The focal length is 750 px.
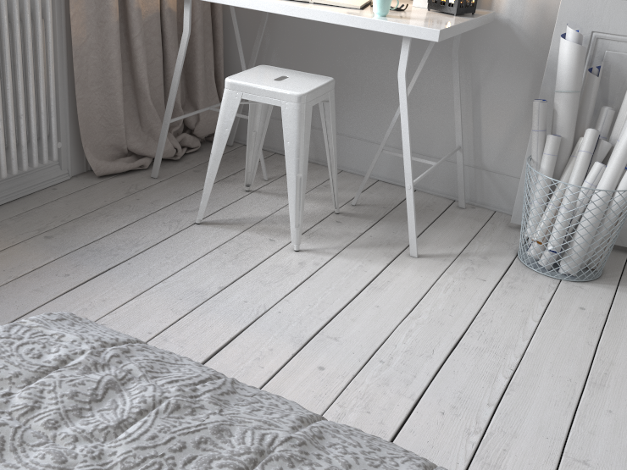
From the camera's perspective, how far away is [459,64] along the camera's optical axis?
2973 mm

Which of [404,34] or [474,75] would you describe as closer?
[404,34]

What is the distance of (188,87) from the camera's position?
3275mm

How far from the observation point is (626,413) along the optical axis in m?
1.92

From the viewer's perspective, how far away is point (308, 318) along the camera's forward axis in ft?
7.14

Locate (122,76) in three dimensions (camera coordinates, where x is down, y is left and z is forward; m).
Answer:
(-0.63, 0.76, 2.96)

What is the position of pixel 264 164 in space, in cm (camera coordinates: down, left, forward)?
(-29, 20, 314)

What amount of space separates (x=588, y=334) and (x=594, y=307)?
18 cm

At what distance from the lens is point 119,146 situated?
9.99ft

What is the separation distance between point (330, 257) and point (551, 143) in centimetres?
84

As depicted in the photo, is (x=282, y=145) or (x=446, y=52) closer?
(x=446, y=52)

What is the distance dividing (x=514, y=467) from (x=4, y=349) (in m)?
1.20

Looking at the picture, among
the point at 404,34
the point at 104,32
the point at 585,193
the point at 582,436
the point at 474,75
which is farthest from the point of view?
the point at 474,75

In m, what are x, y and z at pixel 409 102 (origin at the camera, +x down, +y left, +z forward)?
(-0.55, -0.40, 3.12)

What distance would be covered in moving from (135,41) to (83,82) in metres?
0.25

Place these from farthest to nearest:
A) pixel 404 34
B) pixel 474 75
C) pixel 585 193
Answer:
pixel 474 75 > pixel 585 193 > pixel 404 34

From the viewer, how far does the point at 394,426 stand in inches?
69.9

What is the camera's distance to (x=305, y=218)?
2829 millimetres

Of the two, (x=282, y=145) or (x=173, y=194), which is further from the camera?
(x=282, y=145)

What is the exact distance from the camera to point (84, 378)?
2.83 ft

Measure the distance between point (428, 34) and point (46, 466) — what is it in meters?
1.89

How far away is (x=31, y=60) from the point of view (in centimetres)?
249

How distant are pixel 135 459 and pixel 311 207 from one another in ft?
7.32
